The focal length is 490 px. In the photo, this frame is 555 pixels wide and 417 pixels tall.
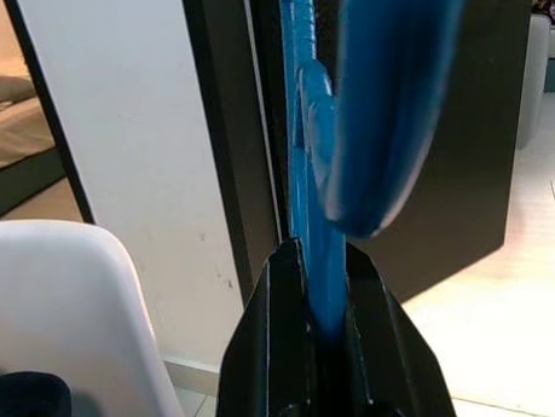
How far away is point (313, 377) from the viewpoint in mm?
67

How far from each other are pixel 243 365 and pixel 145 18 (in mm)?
780

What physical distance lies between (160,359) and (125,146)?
21.85 inches

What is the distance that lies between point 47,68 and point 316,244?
0.933 metres

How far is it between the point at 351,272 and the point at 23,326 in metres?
0.466

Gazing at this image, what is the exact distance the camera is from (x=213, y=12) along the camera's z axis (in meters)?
0.745

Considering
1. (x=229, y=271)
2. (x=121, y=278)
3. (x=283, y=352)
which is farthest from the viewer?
(x=229, y=271)

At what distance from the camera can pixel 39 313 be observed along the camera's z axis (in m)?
0.459

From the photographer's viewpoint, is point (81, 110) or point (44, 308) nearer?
point (44, 308)

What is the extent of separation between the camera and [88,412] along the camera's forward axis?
45.3 centimetres

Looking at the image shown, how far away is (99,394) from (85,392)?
0.049ft

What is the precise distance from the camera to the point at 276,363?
6.7cm

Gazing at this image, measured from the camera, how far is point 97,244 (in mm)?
444

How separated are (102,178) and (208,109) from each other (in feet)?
0.974

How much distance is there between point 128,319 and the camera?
0.425 metres

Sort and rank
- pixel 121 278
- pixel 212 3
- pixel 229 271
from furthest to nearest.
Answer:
pixel 229 271
pixel 212 3
pixel 121 278

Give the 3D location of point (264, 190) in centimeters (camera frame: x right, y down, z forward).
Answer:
(-2.7, -3.8, 98.7)

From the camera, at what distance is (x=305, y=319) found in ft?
0.241

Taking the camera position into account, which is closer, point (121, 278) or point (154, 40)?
point (121, 278)

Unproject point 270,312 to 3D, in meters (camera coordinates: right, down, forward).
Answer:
(-0.001, 0.015, 0.074)

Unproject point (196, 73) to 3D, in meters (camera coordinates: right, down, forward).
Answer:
(-0.129, -0.216, 0.772)

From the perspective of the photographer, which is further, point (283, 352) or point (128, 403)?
point (128, 403)

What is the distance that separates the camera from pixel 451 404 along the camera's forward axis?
0.222 feet
